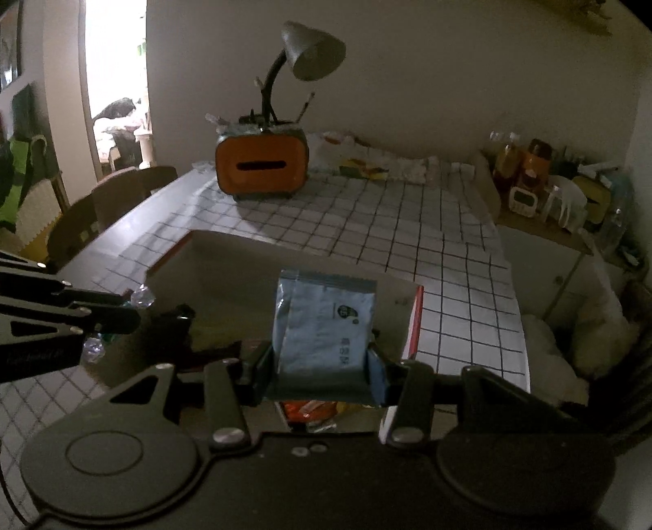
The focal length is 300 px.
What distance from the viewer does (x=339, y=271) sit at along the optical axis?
1.033 feet

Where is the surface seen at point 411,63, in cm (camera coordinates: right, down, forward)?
(26.8, -63.0, 70.1)

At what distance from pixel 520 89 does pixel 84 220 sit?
127.7 cm

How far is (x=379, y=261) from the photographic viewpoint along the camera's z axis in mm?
496

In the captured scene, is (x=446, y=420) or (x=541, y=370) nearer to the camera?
(x=446, y=420)

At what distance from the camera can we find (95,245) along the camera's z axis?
0.486m

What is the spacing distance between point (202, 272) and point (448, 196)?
59.6 centimetres

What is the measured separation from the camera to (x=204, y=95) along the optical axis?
3.036ft

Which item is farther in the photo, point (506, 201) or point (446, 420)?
point (506, 201)

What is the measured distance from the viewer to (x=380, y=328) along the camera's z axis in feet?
1.122

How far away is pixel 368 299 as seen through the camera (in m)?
0.152

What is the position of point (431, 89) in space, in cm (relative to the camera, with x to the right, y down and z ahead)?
(32.9, -55.8, 73.2)

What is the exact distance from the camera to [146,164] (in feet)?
9.289

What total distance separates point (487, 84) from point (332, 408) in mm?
932

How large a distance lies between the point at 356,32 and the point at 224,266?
0.819 m

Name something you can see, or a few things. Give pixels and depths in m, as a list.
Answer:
- pouch [326, 322]: 0.146 m

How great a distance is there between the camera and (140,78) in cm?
229.8

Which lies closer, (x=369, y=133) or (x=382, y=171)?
(x=382, y=171)
